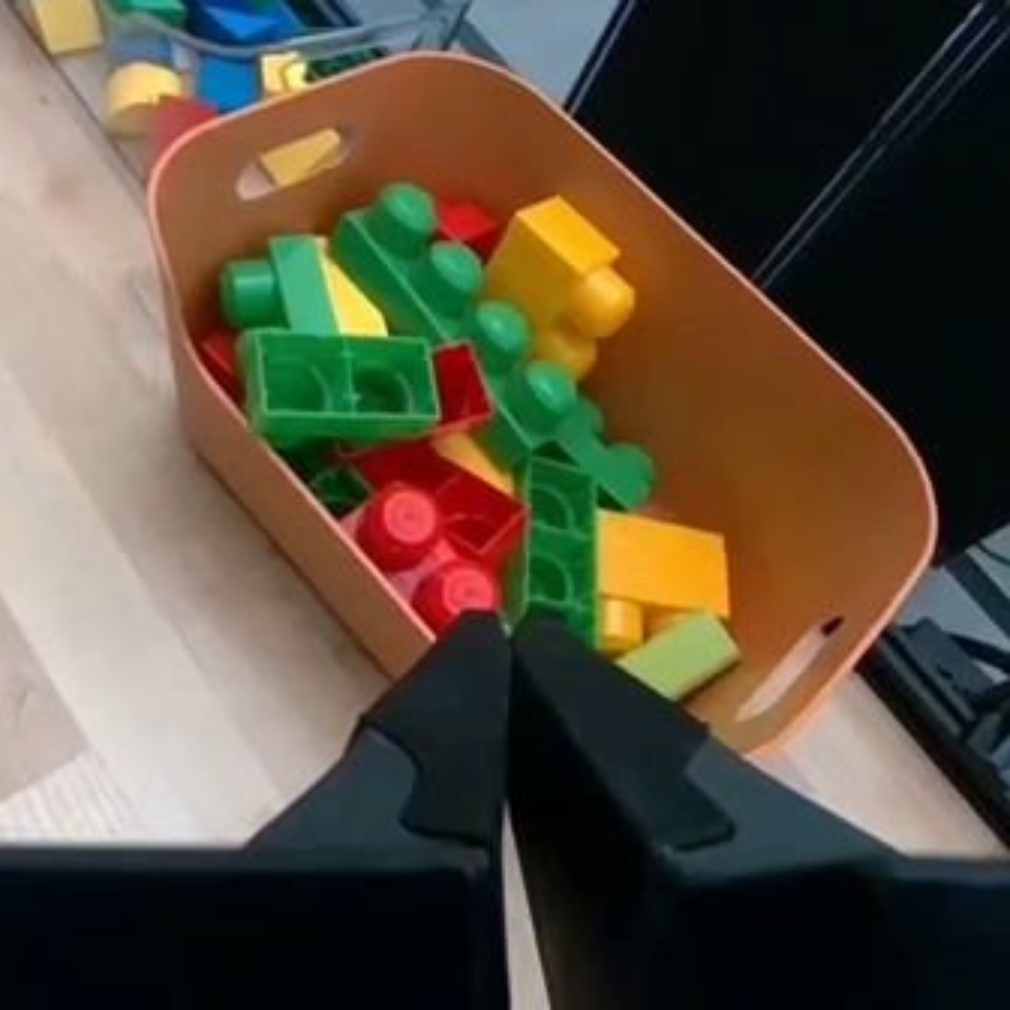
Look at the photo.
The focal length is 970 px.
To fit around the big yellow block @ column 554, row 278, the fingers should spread 5.8 cm.
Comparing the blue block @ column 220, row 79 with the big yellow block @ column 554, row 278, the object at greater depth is the blue block.
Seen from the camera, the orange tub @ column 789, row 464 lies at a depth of 38.7 cm.
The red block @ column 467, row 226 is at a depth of 42.5 cm.
